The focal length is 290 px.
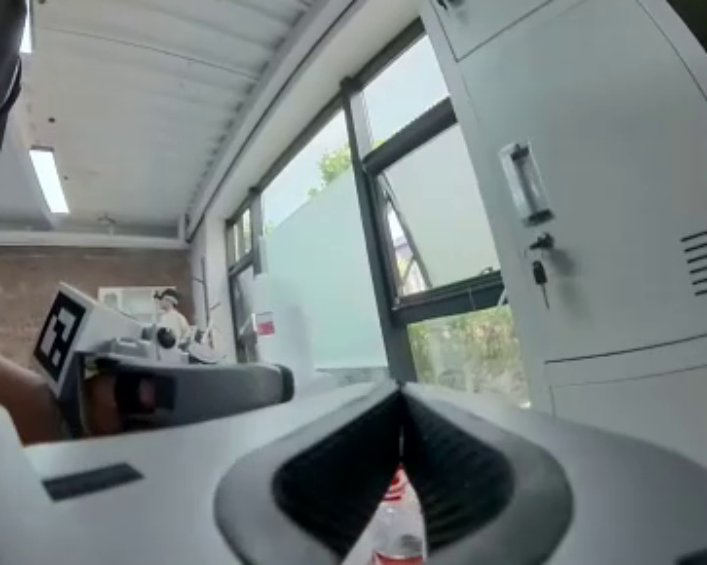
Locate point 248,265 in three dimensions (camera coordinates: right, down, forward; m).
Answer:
(-1.205, -0.174, 3.376)

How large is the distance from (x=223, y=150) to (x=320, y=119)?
1.170 m

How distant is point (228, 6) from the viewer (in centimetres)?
132.2

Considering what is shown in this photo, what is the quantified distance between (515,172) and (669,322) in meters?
0.247

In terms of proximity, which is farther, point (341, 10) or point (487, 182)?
point (341, 10)

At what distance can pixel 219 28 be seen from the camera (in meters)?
1.464

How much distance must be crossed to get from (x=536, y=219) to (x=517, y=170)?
0.068 metres

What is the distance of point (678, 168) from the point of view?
0.554ft

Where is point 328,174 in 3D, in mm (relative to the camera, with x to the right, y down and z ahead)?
(-201, -784, 2081)

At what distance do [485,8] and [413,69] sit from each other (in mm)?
1339

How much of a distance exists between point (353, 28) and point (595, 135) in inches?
67.17

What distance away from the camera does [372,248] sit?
1.572 meters

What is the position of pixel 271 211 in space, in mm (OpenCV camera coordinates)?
(-826, -691, 2893)

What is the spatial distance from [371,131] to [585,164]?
1665 millimetres

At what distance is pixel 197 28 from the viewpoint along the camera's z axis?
56.11 inches

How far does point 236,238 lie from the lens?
3769 mm

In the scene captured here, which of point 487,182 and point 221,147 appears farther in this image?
point 221,147

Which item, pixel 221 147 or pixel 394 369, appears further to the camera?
pixel 221 147

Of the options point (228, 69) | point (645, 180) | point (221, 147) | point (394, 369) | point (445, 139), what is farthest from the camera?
point (221, 147)

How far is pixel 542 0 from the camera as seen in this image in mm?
240

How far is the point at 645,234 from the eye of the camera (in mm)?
206

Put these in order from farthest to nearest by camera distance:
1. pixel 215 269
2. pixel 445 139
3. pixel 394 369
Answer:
pixel 215 269 → pixel 394 369 → pixel 445 139

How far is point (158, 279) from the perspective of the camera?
4.059 metres
